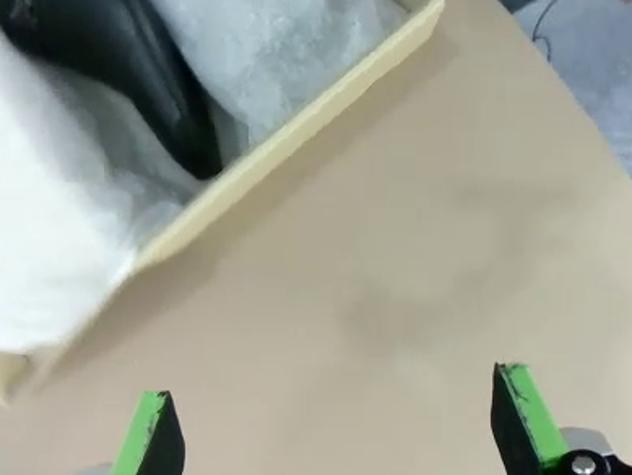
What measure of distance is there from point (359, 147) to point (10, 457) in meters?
0.406

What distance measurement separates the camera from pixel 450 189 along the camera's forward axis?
0.397m

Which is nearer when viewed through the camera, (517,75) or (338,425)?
(517,75)

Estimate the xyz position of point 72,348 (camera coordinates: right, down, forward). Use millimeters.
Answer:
(-192, 90, 438)

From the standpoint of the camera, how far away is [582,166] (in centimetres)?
38.8

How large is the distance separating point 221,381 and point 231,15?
0.854 ft

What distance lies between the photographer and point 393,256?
0.406 metres

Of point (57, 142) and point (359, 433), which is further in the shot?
point (359, 433)

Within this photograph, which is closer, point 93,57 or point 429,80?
point 93,57

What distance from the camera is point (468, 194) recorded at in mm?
396

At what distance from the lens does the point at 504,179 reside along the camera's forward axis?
0.393 meters

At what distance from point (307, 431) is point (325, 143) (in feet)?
0.693

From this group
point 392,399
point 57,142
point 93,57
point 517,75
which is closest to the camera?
point 57,142

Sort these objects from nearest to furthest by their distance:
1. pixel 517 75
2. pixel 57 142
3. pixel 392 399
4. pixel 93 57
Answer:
pixel 57 142, pixel 93 57, pixel 517 75, pixel 392 399

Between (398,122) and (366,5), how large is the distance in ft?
0.330

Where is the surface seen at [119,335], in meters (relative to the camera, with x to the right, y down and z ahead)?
(-0.149, 0.076, 0.432)

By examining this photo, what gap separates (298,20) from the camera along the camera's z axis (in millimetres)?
302

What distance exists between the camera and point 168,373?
43.3 cm

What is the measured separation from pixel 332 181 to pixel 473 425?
0.209m

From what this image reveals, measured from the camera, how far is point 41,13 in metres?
0.313

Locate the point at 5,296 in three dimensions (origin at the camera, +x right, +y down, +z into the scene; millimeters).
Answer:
(-186, 38, 324)

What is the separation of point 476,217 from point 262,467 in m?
0.248

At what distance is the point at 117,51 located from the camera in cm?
31.6
